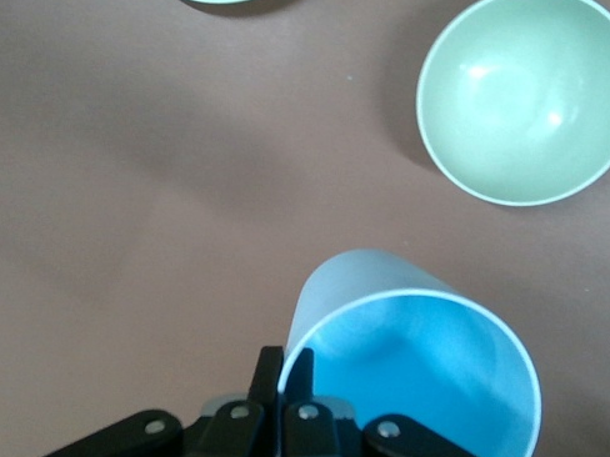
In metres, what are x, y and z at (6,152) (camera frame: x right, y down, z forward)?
(-0.258, -0.066, 0.421)

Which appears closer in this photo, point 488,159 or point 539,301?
point 488,159

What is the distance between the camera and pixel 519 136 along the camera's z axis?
0.340m

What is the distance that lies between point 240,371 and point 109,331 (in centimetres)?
12.6

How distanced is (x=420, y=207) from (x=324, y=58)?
0.137 m

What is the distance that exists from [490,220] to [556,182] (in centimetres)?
6.6

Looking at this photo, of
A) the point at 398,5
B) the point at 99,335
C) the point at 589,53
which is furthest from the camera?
the point at 99,335

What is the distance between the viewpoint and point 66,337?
456 mm

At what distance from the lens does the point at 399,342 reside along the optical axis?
22.7cm

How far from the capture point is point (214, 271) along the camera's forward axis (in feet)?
1.368

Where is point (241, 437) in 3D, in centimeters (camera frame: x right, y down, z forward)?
(-1.4, 4.6, 10.9)

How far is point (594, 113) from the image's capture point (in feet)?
1.019

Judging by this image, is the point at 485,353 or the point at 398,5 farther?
the point at 398,5

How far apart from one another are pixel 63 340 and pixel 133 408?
0.091 metres

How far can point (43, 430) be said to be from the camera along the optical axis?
48.6 centimetres

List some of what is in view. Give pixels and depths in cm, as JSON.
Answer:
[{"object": "brighter blue cup", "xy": [413, 372], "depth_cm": 20.6}]

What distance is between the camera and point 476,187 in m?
0.322

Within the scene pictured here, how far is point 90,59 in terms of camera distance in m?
0.389
